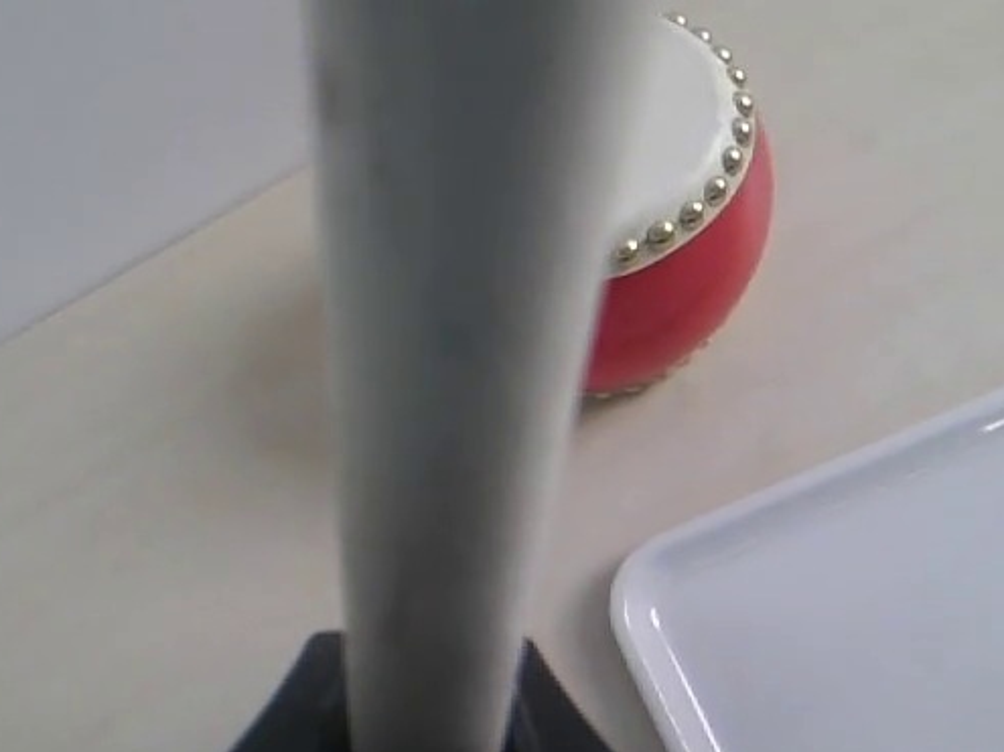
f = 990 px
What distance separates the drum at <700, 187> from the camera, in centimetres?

33.4 cm.

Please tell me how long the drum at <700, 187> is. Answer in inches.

4.7 in.

